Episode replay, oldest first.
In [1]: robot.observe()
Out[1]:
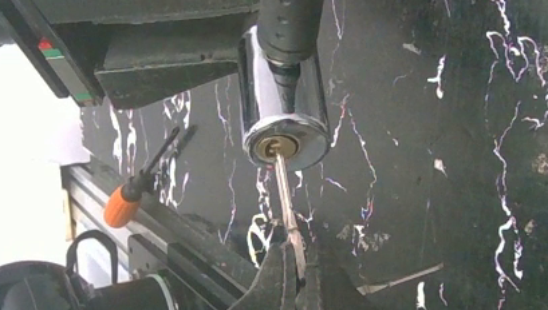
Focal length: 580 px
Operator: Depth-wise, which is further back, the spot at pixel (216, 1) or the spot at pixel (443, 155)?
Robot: The spot at pixel (443, 155).
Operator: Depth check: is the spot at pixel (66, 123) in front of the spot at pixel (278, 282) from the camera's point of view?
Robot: Nope.
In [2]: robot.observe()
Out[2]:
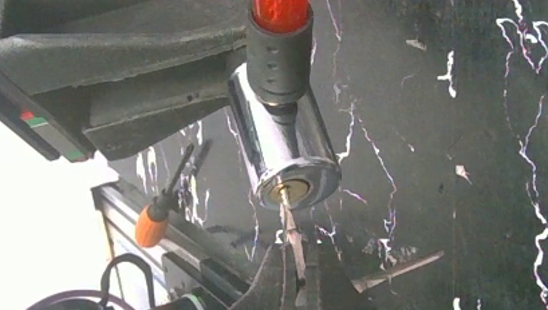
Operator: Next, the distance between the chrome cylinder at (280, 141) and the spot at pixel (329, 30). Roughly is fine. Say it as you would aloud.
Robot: Twelve centimetres.
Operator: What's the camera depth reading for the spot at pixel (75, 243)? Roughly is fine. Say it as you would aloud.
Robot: Seventy-two centimetres.
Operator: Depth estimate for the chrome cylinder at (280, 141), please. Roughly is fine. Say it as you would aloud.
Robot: Fifteen centimetres.
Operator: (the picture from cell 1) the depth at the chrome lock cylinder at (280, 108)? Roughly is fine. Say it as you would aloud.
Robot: Sixteen centimetres.
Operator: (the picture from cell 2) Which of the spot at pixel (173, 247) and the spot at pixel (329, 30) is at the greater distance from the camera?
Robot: The spot at pixel (173, 247).
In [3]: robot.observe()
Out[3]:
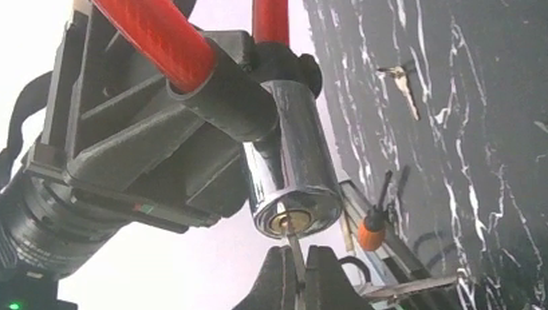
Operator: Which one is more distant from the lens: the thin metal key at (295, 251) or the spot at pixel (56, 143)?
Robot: The spot at pixel (56, 143).
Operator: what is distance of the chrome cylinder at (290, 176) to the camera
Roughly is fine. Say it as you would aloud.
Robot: Fifteen centimetres.
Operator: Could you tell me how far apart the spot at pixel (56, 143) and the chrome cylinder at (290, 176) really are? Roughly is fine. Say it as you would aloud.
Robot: Eleven centimetres.
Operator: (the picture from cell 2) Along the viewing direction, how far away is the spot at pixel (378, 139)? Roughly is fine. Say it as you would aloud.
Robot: Twenty-four centimetres.
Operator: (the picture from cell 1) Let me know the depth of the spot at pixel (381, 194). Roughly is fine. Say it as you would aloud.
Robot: Twenty-six centimetres.
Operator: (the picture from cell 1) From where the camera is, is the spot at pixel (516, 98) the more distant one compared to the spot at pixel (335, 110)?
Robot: Nope.
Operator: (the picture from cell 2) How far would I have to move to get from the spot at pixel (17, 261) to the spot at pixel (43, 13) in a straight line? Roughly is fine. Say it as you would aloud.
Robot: Fifty-seven centimetres.
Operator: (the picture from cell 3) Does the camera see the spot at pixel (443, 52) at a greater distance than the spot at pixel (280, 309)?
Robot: Yep.
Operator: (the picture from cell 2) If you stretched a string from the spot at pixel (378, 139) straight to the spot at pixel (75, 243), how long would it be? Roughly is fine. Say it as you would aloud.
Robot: Fifty-six centimetres.
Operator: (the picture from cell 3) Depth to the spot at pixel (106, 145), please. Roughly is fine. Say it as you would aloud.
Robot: Twenty centimetres.
